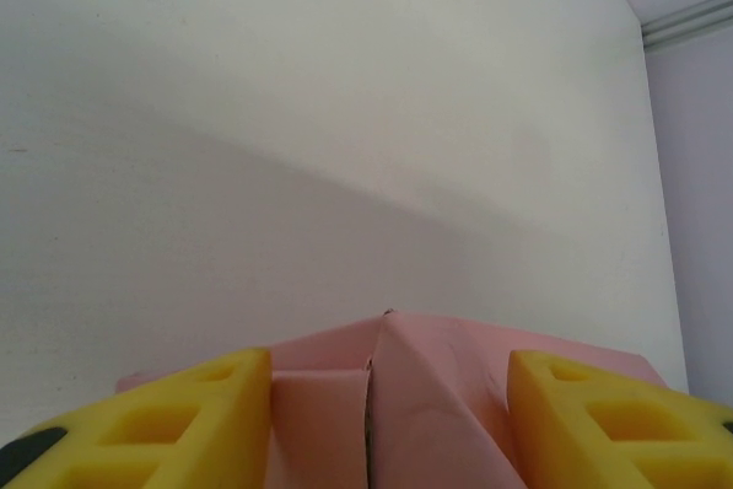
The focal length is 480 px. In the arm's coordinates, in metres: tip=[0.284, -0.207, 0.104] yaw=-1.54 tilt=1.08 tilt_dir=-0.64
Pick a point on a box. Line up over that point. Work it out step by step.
Box: at (430, 415)
Spot straight below the gripper: (398, 372)
Gap right in the image ~ -0.003 m
Gap up in the image ~ -0.007 m
Image right, in the arm's axes = (cos(yaw), sin(yaw)) = (cos(-1.54), sin(-1.54)) = (0.031, -1.000)
Image up, in the arm's axes = (-sin(yaw), cos(yaw)) = (1.000, 0.031)
Move = gap right * image right + gap up * image up = -0.003 * (0.031, -1.000) + (-0.007) * (1.000, 0.031) = (-0.007, 0.003) m
Target = tip + move = (0.284, -0.207) + (-0.007, 0.003) = (0.277, -0.204) m
Distance to move = sqrt((-0.007)**2 + 0.003**2) = 0.008 m
Lined up to begin with (within 0.02 m)? 0.008 < 0.02, so yes
